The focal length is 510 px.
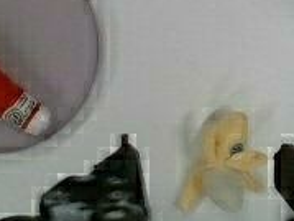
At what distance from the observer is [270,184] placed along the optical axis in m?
0.627

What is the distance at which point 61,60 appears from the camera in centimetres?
59.0

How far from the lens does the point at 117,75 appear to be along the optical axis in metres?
0.601

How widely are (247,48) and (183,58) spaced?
78 millimetres

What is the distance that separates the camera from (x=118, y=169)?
144 millimetres

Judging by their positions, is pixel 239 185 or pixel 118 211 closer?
pixel 118 211

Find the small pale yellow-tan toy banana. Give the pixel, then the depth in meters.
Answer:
[221,160], 0.618 meters

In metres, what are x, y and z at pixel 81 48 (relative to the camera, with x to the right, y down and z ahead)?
(-0.078, -0.073, 0.591)

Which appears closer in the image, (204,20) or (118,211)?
(118,211)

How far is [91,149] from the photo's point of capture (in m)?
0.602

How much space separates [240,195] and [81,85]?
232 mm

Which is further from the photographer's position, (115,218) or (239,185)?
(239,185)

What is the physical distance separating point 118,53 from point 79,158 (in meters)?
0.133

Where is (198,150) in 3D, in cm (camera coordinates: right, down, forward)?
(6.0, 4.8, 61.5)

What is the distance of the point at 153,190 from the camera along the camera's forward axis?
61.3 cm

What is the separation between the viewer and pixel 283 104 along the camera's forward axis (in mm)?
621

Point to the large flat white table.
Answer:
(214, 13)

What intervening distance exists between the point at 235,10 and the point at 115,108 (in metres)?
0.185

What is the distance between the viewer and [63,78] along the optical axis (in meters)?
0.589
